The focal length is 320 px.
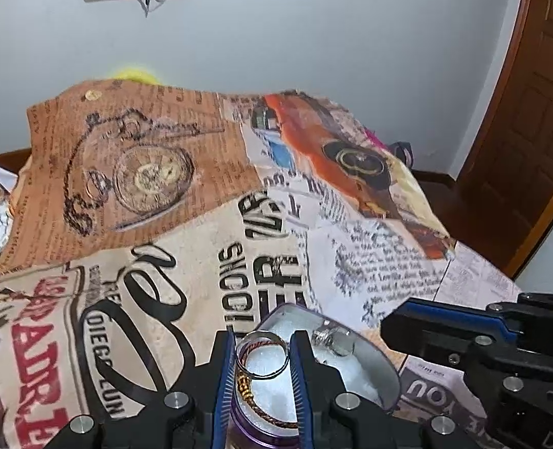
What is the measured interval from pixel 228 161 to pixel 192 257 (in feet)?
0.706

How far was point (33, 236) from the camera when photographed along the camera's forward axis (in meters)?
0.362

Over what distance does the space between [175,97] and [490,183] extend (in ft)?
6.376

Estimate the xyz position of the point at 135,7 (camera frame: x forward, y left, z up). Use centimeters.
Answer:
(91.9, 52.6, 86.7)

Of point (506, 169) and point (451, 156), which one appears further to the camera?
point (451, 156)

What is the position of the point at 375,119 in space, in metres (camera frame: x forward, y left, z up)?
(1.623, -0.545, 0.589)

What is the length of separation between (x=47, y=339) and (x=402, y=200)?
0.632m

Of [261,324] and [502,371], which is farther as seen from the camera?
[261,324]

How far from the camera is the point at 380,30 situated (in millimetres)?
1277

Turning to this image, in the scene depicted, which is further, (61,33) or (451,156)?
(451,156)

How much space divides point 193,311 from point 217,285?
0.092 ft

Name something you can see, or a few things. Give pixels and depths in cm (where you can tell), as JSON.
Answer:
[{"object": "printed bedspread", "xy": [140, 188], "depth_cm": 44.3}, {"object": "woven bracelet", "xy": [248, 393]}, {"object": "purple-rimmed box", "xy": [371, 367], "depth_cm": 17.5}]

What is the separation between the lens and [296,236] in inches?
11.30

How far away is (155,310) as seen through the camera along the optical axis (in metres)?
0.227

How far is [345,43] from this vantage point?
1287 millimetres

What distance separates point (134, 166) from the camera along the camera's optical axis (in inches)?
17.87

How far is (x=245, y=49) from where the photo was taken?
3.917ft

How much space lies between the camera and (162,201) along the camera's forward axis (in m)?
0.437
